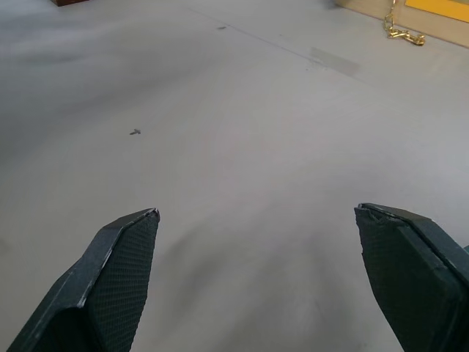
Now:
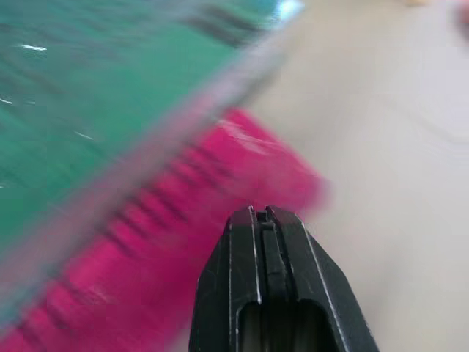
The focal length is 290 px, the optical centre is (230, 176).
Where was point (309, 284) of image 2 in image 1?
on the gripper
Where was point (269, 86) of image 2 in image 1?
out of view
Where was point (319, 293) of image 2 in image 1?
on the gripper
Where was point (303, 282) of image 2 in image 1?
on the gripper
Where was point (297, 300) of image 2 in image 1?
on the gripper
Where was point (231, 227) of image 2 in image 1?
on the gripper
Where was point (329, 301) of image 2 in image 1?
on the gripper
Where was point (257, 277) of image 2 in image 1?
on the gripper
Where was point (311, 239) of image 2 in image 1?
on the gripper
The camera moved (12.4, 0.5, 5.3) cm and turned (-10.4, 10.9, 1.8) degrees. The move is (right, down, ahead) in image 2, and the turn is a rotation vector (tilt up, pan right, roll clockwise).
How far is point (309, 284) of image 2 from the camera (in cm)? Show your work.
Match in image 1: it moves with the camera, so can't triangulate
Estimated depth: about 6.0 cm
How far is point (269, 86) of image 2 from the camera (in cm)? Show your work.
Match in image 1: out of view, so can't triangulate
Estimated depth: about 17.7 cm
